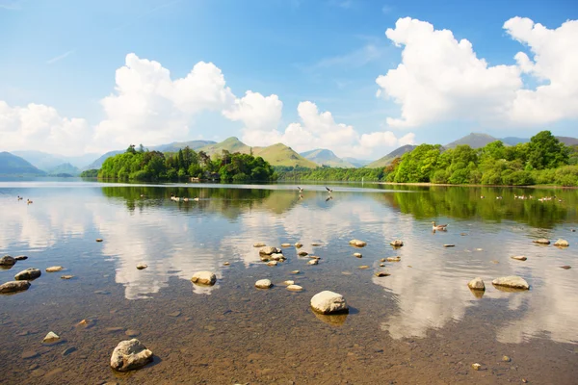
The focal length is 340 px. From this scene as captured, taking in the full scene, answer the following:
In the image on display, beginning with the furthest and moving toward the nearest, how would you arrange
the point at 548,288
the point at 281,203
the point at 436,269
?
1. the point at 281,203
2. the point at 436,269
3. the point at 548,288

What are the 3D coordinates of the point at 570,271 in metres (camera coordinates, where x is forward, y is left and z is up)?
(19.73, -16.41, -4.63)

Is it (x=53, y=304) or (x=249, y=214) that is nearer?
(x=53, y=304)

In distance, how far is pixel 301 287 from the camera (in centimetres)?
1647

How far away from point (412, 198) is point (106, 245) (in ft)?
221

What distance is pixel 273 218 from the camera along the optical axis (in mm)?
41500

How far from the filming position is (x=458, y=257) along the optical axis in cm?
2327

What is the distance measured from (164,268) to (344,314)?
37.4 ft

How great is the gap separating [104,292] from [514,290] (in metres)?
19.7

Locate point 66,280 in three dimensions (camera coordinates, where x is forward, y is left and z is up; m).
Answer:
(17.50, 11.47, -4.55)

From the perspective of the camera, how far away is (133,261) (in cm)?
2133

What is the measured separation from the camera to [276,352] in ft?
35.2

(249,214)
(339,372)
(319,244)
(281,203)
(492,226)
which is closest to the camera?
(339,372)

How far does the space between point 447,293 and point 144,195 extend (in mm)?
74210

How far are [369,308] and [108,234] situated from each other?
83.5 feet

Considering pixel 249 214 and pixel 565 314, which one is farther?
pixel 249 214

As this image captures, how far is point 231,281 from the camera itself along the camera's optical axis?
57.3 ft

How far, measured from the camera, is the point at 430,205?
203 feet

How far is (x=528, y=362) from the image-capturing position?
1022 cm

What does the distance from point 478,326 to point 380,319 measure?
3.58 meters

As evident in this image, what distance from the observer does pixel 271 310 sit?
45.6ft

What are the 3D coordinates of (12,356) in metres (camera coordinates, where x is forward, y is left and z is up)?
(10.28, 8.40, -4.98)

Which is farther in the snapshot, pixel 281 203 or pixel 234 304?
pixel 281 203
